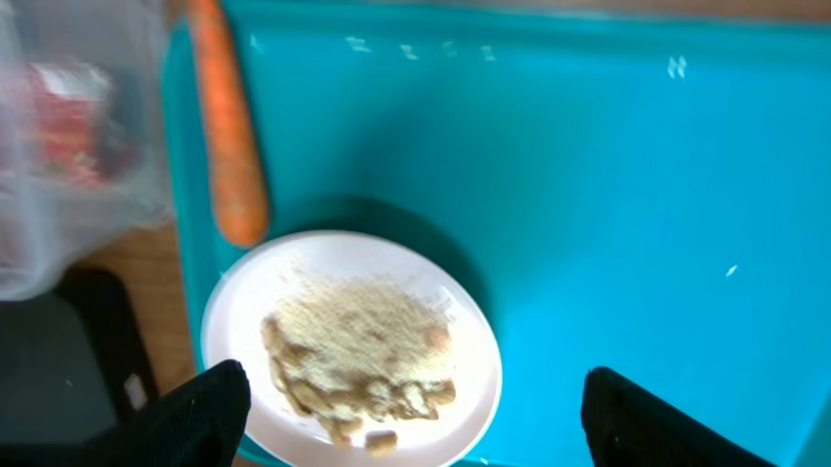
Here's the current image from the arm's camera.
Query: I'm aiming for the carrot at column 238, row 183: left or right from here?
Result: left
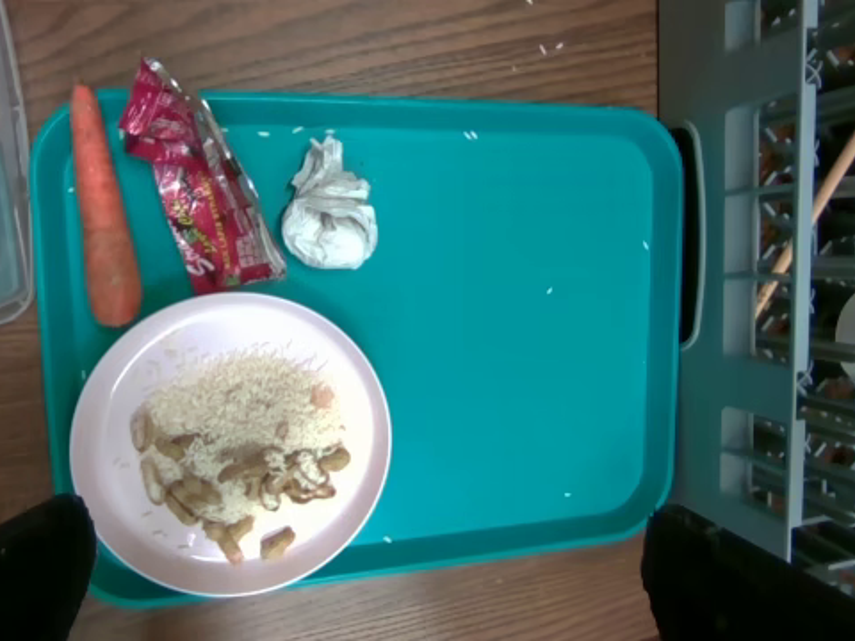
Query: I'm aiming for the carrot at column 109, row 250: left or right from here?
Result: left
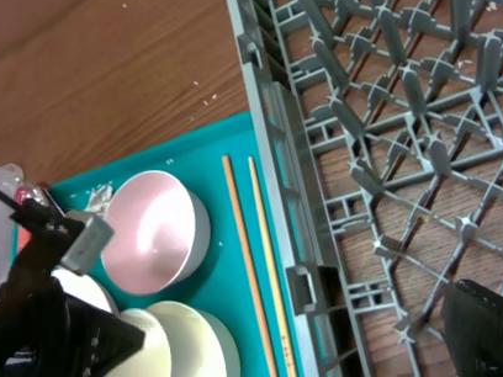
Query: I'm aiming for the teal tray at column 216, row 290: left or right from here?
Result: left
